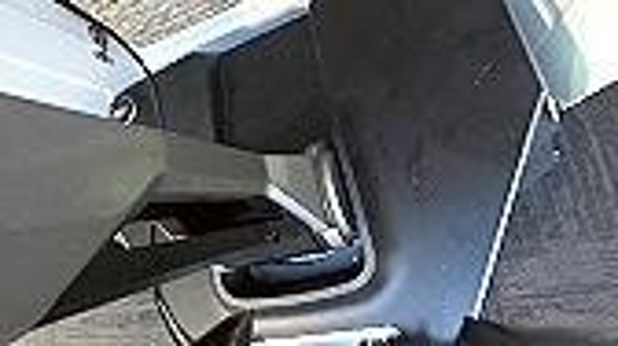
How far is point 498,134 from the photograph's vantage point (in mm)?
357

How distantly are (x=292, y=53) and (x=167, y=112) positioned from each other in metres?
0.232

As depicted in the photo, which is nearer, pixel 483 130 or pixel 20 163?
pixel 20 163

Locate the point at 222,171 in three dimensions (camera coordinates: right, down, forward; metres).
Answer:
(-0.048, -0.003, 0.200)

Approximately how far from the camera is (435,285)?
1.164ft

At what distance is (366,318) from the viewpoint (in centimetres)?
37.5

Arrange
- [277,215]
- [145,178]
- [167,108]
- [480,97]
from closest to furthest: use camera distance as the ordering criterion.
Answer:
[145,178] < [277,215] < [480,97] < [167,108]

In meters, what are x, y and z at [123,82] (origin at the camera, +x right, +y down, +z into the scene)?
(-0.431, -0.226, 0.778)

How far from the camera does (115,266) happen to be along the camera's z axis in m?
0.130

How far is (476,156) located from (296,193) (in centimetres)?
22.0

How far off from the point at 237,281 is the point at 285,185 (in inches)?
9.17

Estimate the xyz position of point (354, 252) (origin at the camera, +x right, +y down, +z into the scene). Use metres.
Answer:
(0.072, 0.101, 0.425)

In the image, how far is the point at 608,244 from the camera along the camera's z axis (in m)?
0.548

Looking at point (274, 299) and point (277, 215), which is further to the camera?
point (274, 299)

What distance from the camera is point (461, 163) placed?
0.366 m

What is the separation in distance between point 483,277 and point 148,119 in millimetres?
547

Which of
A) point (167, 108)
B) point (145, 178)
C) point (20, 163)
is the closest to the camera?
point (20, 163)

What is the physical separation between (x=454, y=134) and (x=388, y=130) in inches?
2.99

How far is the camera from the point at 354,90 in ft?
1.407

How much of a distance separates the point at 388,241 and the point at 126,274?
306 millimetres

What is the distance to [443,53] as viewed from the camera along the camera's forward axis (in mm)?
394

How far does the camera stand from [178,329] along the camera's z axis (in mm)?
466

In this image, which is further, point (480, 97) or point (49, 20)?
point (49, 20)
